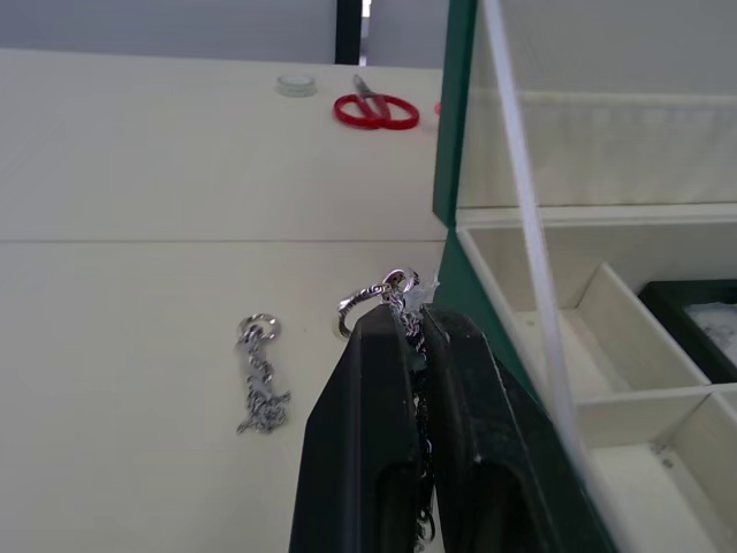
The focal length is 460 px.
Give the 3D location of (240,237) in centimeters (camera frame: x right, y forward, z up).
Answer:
(-8.3, 29.4, 2.3)

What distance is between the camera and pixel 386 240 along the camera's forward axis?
0.30m

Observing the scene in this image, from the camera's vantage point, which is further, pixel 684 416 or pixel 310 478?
pixel 684 416

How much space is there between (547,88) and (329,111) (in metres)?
0.29

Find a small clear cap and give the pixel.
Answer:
(296, 83)

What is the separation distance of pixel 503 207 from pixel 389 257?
0.265 ft

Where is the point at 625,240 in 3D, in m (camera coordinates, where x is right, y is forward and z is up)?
(0.129, 0.227, 0.016)

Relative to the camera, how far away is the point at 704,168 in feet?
0.80

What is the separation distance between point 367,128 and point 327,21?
2.060 ft

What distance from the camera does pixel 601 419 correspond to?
0.18 meters

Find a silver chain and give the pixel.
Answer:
(384, 294)

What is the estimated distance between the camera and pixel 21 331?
0.22 meters

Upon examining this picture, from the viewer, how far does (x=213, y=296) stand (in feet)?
0.82

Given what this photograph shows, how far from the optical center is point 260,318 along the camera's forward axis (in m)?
0.24

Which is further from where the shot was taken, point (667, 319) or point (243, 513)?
point (667, 319)

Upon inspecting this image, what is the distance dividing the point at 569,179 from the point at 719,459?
0.14 meters

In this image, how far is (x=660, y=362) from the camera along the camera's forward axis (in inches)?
7.87

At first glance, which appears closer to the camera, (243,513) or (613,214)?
(243,513)

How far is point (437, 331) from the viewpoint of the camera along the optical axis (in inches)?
3.14
